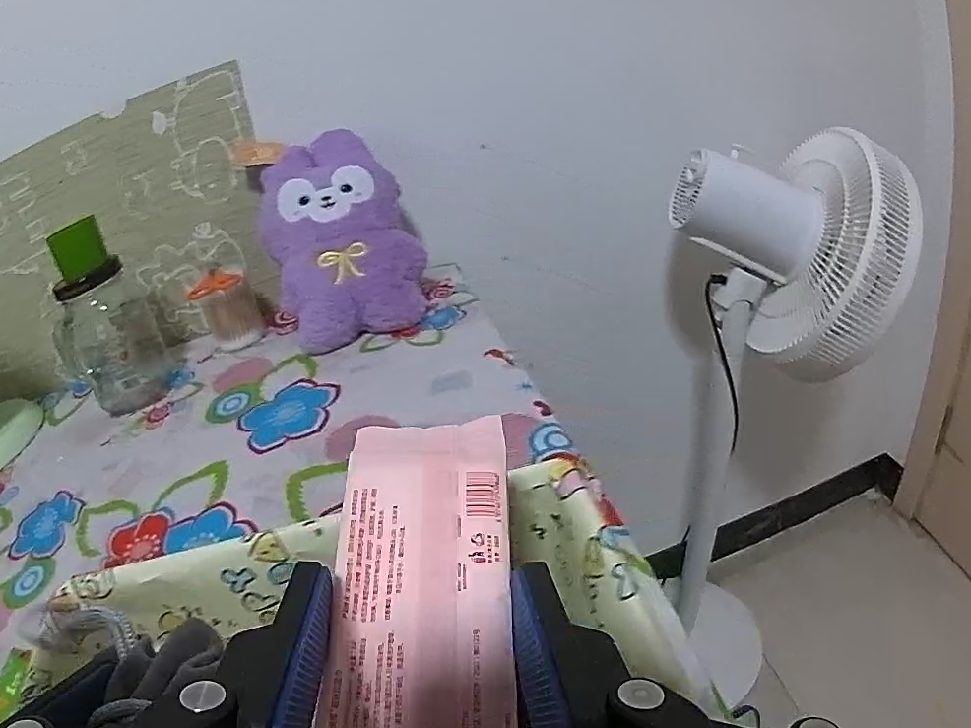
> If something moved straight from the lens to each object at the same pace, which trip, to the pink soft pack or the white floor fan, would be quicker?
The pink soft pack.
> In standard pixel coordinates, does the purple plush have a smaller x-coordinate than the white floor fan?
Yes.
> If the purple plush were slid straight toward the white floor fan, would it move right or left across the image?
Right.
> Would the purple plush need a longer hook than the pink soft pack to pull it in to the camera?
Yes.
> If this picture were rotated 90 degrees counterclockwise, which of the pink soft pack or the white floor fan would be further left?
The white floor fan.
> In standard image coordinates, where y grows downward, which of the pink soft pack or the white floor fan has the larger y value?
The pink soft pack.
